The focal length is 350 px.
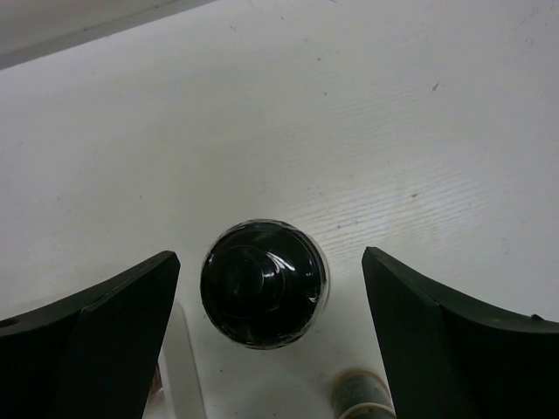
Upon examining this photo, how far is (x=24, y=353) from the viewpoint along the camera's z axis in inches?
2.42

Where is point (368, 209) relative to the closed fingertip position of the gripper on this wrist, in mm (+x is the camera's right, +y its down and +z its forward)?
(71, -22, 110)

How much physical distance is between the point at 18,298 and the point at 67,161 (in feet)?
0.40

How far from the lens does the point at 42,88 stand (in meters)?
0.31

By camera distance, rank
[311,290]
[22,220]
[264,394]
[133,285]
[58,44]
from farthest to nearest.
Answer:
[58,44]
[22,220]
[264,394]
[311,290]
[133,285]

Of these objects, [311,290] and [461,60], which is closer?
[311,290]

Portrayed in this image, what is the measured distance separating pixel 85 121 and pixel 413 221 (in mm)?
290

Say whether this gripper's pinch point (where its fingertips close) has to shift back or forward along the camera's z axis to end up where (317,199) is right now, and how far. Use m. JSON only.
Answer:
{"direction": "forward", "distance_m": 0.116}

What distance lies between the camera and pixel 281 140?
0.910 feet

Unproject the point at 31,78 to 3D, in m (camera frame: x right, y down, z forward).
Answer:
(-0.234, -0.126, 0.318)

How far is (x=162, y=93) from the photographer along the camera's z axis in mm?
298

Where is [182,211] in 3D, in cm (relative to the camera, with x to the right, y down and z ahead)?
(-7.9, -0.1, 27.6)

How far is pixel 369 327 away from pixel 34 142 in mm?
324

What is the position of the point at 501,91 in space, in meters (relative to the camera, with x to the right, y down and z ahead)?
(0.172, -0.094, 0.264)

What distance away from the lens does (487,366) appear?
59mm

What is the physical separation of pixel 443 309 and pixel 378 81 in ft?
0.78

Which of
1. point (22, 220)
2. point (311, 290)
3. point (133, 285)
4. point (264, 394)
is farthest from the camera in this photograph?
point (22, 220)

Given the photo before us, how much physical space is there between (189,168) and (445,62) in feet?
0.73

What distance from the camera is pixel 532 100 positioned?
0.853 feet

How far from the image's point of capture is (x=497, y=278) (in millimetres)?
240

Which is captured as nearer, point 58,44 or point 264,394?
point 264,394

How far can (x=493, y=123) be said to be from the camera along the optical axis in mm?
260

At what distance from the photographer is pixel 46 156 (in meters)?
0.30

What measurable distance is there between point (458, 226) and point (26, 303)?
1.131ft

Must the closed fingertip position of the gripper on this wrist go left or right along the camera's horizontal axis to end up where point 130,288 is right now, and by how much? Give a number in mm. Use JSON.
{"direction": "left", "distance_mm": 41}

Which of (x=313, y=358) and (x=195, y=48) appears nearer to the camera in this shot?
(x=313, y=358)

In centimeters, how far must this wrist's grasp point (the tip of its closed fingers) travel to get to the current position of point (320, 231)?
11.7
